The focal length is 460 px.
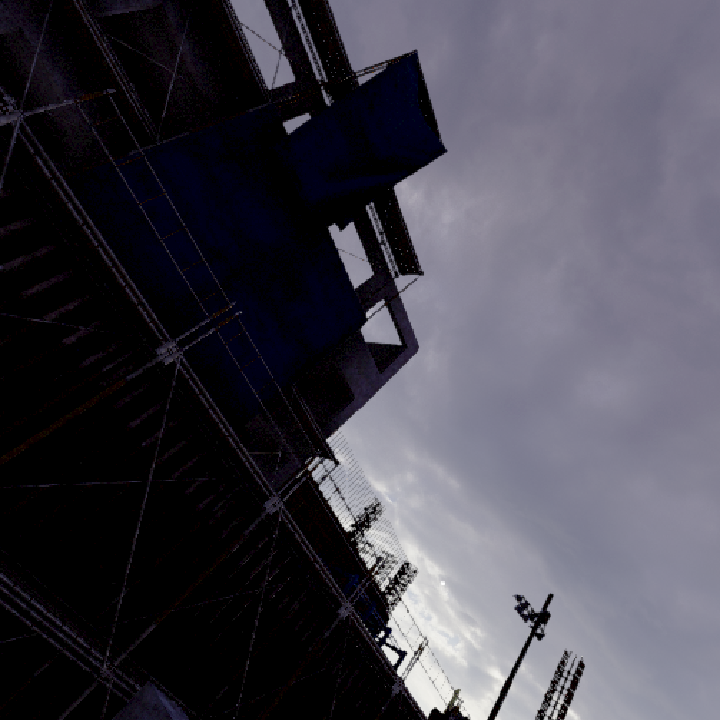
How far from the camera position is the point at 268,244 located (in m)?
14.8

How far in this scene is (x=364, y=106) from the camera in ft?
54.5

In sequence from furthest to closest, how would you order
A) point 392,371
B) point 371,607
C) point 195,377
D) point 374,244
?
point 392,371 > point 374,244 > point 371,607 > point 195,377

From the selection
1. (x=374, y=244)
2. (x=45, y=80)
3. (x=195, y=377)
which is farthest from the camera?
(x=374, y=244)

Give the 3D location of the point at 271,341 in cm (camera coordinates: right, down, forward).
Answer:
(-291, -64, 1523)

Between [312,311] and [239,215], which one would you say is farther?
[312,311]

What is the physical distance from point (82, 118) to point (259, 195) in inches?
192

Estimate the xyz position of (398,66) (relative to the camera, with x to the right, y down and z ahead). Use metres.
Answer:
(1.50, -11.37, 17.72)

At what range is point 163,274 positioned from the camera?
12796 millimetres

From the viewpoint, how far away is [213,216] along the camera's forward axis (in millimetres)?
13562

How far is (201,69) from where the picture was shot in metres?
14.7

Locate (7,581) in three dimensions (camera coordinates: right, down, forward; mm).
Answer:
(-5172, 3253, 6963)

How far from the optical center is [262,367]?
15066 millimetres

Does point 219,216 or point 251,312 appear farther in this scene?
point 251,312

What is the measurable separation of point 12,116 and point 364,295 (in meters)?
14.5

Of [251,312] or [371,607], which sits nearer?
[251,312]

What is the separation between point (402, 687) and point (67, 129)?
19.8m

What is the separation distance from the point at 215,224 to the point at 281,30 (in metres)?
8.36

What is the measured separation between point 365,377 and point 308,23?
1367 cm

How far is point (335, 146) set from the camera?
15.9 meters

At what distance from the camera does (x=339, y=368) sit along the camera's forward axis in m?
19.7

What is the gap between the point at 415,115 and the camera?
1851 cm

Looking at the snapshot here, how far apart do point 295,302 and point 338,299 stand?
1.88m
